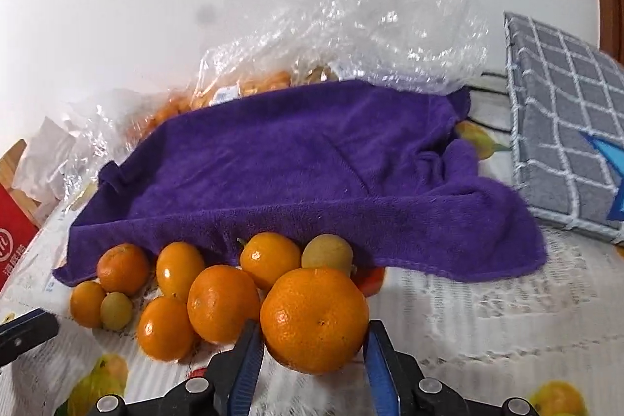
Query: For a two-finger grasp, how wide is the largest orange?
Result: Best guess: 1.6 in.
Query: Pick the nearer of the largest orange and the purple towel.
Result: It's the largest orange.
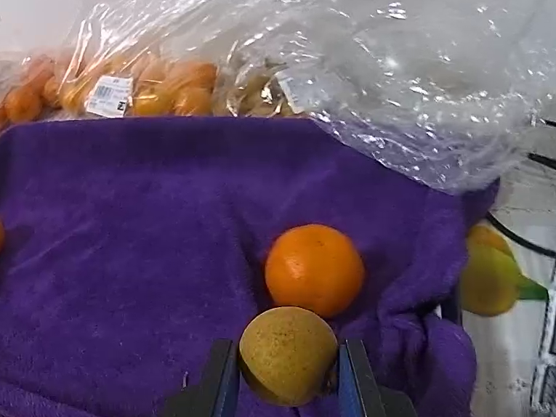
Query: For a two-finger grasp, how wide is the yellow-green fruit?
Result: Best guess: 1.0 in.
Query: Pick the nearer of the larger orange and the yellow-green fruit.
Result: It's the yellow-green fruit.
